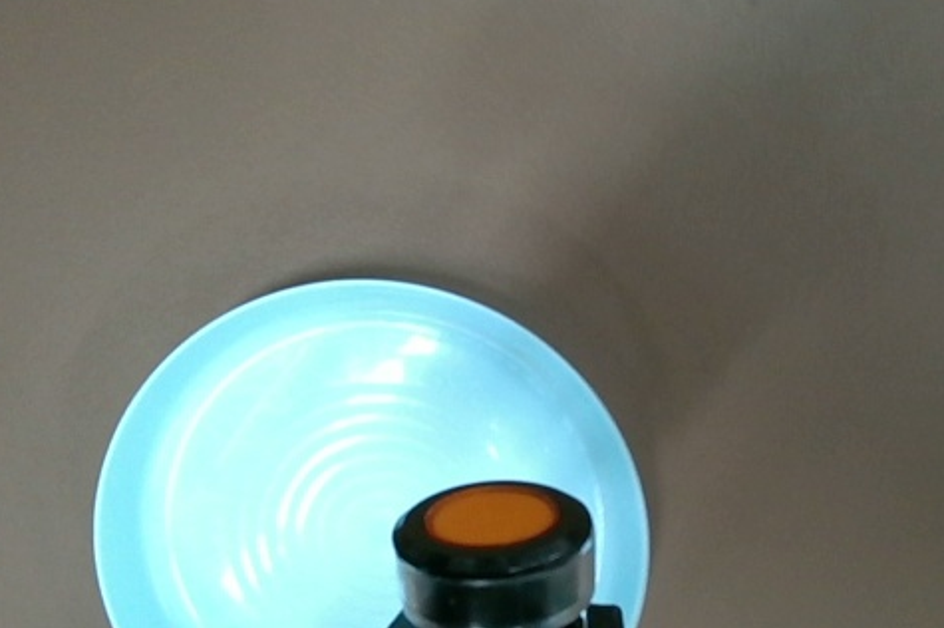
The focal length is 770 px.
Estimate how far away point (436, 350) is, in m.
0.257
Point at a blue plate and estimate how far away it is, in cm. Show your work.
Pixel: (249, 497)
Endpoints: (94, 545), (614, 428)
Apparent size = √((614 - 94)² + (545 - 428)²) = 533 px
Actual size ≈ 17.7 cm
Distance = focal length × actual size / apparent size = 770 × 17.7 / 533 = 25.6 cm
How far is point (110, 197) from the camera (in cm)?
25.4
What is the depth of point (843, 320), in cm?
27.0
